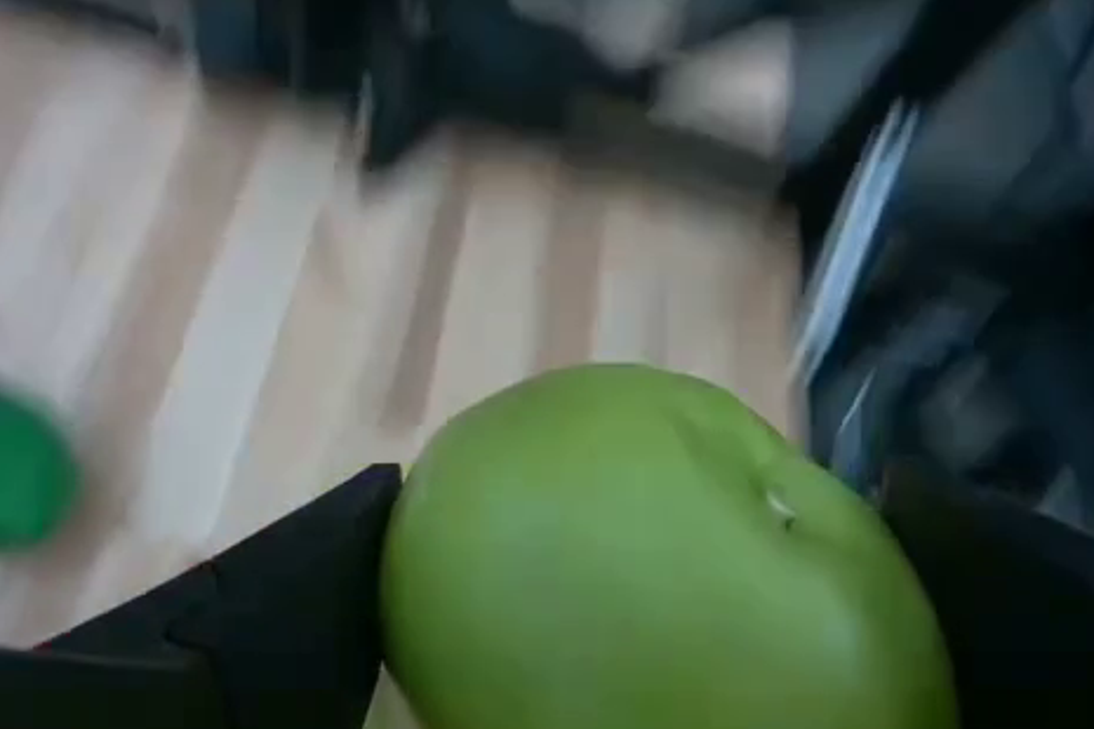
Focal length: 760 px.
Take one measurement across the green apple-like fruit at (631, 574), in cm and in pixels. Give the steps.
Physical size ≈ 6.1 cm
Edge pixels: (384, 574), (914, 574)
Size in the image = 914 - 384 = 530 px
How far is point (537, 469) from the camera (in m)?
0.082
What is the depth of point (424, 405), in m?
0.421
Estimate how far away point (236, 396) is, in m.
0.395
